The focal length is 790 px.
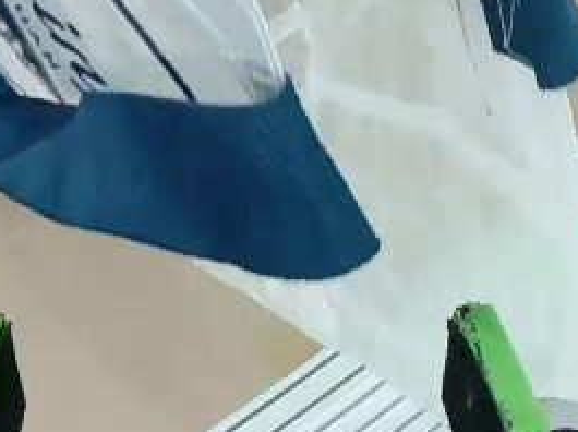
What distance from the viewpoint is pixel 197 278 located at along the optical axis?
44.7 cm

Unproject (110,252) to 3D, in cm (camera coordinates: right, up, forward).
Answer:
(-9.7, -2.0, 42.1)

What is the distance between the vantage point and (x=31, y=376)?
424 mm

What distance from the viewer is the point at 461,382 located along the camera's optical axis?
137mm

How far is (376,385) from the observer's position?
70.8cm

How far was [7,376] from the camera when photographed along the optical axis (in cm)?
13.1

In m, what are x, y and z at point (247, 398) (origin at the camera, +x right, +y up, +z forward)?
(-0.025, -0.114, 0.484)

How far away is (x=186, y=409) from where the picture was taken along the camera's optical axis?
471mm

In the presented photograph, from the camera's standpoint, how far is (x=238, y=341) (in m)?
0.471

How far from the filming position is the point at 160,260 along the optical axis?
43.4cm

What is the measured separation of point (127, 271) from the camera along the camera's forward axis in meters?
0.428

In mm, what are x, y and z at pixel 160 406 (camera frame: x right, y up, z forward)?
(-76, -116, 462)
